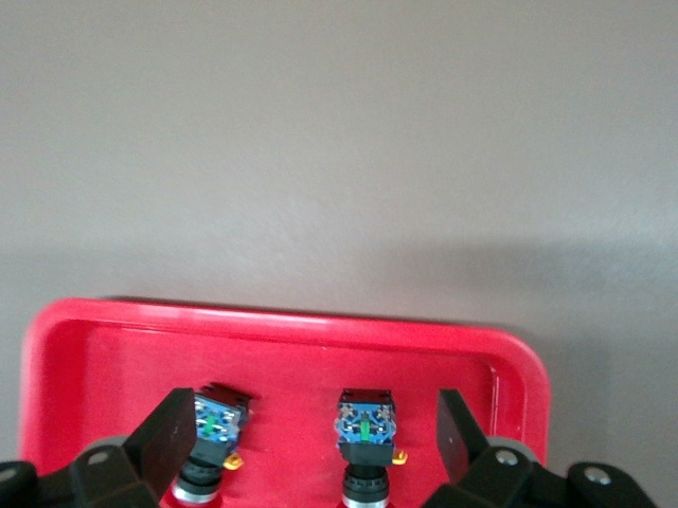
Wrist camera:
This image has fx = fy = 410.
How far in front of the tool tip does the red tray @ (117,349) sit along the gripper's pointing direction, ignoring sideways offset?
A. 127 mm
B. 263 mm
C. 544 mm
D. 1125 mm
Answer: A. 127 mm
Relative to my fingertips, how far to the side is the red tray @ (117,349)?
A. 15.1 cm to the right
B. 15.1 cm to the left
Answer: B. 15.1 cm to the left
